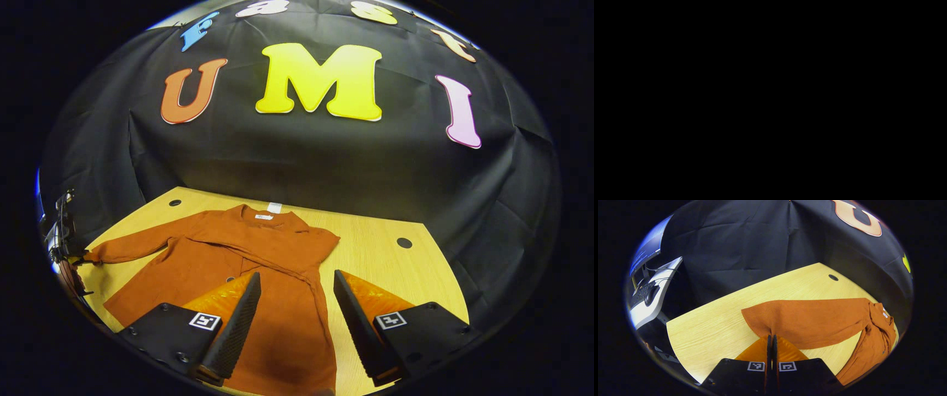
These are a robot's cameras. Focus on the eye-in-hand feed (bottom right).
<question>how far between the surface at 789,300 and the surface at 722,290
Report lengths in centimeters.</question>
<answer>~53.5 centimeters</answer>
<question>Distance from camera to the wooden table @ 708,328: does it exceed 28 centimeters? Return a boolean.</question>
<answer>False</answer>
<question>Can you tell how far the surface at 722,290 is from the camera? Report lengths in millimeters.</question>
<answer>The surface at 722,290 sits about 600 millimeters away.</answer>
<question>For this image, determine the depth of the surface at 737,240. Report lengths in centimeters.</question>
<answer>That's 42.1 centimeters.</answer>
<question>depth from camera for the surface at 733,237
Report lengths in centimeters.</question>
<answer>Estimated at 40.0 centimeters.</answer>
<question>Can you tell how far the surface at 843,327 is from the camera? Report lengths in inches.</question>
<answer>7.0 inches or so.</answer>
